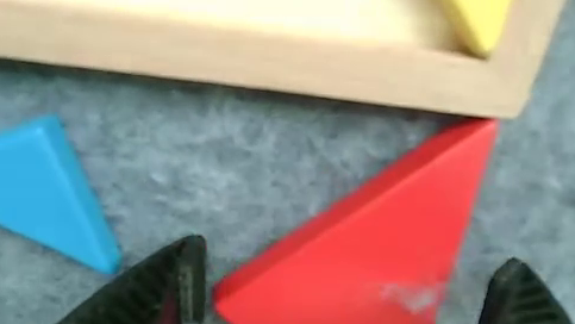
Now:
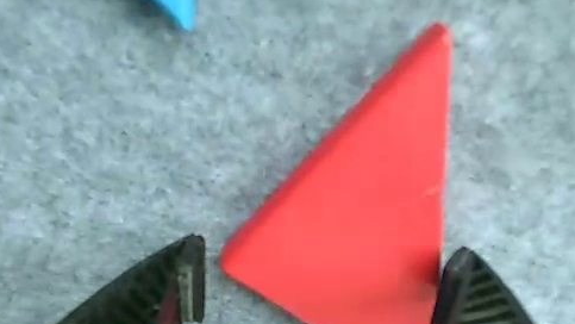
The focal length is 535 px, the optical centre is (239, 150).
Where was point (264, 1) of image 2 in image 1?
[176, 219]
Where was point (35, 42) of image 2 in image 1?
[9, 297]
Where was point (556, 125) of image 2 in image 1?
[480, 244]
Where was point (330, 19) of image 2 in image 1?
[236, 217]
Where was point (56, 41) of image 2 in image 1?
[23, 291]
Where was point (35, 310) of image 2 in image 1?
out of view
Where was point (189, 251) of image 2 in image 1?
on the gripper
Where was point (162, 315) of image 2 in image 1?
on the gripper
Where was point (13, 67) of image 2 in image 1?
out of view
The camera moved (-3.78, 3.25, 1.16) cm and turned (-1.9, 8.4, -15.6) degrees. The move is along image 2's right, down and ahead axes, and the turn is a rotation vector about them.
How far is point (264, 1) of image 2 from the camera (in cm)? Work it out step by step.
In image 1: (176, 219)
Lens distortion: small
With the camera's turn undone = (176, 219) rotated by (1.9, -8.4, 15.6) degrees = (81, 172)
Disparity in x = 81 − 264 = -183 px
Pixels from centre = 81 − 239 = -158 px
Depth = (focal length × move right − pixels from centre × move ahead) ÷ disparity = (535 × (-3.78) − (-158) × 1.16) ÷ (-183) = (-2022.3 − (-183.28)) ÷ (-183) = -1839.02 ÷ (-183) = 10.0 cm
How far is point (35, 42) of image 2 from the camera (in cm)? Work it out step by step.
In image 1: (9, 297)
Lens distortion: small
With the camera's turn undone = (9, 297) rotated by (1.9, -8.4, 15.6) degrees = (-120, 206)
Disparity in y = 206 − 42 = 164 px
Pixels from centre = 206 − 150 = 56 px
Depth = (focal length × move down − pixels from centre × move ahead) ÷ disparity = (535 × 3.25 − 56 × 1.16) ÷ 164 = (1738.75 − 64.96) ÷ 164 = 1673.79 ÷ 164 = 10.2 cm
